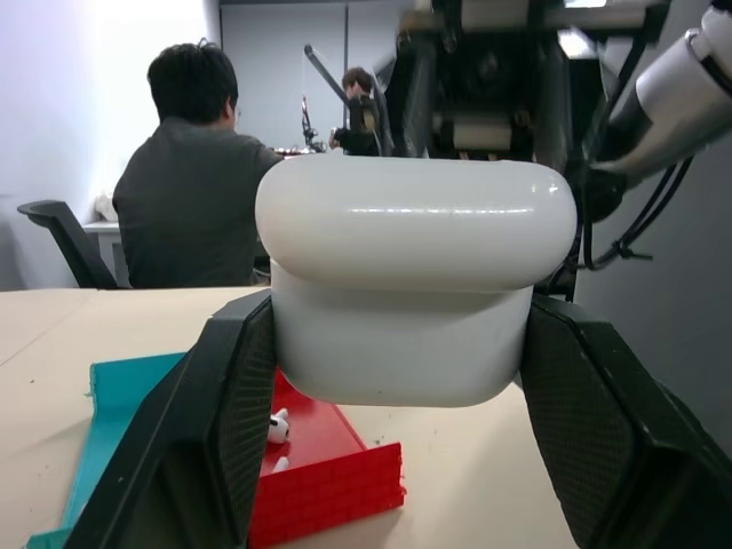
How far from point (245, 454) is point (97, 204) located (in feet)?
4.795

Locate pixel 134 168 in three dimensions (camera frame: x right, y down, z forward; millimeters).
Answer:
(-478, -229, 939)

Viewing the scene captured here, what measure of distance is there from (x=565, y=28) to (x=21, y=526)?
0.330 metres

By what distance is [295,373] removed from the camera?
0.295ft

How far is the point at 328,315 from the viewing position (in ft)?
0.280

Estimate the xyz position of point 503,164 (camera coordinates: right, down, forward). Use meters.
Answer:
(0.025, -0.020, 0.080)

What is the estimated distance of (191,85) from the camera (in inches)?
39.66

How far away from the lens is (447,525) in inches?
9.30

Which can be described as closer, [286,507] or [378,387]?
[378,387]

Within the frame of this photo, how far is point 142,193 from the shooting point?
920mm

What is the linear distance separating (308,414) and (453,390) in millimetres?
240

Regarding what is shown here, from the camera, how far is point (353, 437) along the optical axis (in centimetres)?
28.7

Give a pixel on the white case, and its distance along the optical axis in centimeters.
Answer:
(418, 292), 8.3 centimeters

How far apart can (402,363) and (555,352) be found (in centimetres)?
2.8

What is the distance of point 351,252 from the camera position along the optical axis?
73 mm

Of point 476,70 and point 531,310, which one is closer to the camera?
point 531,310

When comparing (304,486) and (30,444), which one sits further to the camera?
(30,444)

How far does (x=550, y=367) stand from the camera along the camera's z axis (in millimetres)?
79
